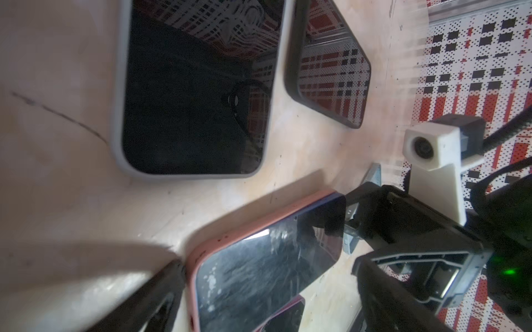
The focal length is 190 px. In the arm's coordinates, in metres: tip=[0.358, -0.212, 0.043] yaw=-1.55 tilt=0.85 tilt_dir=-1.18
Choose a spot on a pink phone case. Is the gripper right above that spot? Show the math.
Pink phone case: pixel (201, 252)
Spot straight below the gripper: (238, 250)
Offset right in the picture ≈ -0.019 m
Offset up in the picture ≈ 0.005 m
Picture right, in the arm's axes = (cos(yaw), sin(yaw)) = (cos(-1.55), sin(-1.55)) = (0.021, -1.000)
Picture up, in the arm's axes = (-sin(yaw), cos(yaw)) = (1.000, 0.021)
Move = offset right × picture right + offset up × picture up = -0.019 × (0.021, -1.000) + 0.005 × (1.000, 0.021) = (0.005, 0.019) m
New position = tip + move = (0.358, -0.212) + (0.005, 0.019) = (0.363, -0.193) m
Distance to move = √(0.005² + 0.019²) = 0.01965 m
Lined up (within 0.02 m)? 0.01965 < 0.02, so yes
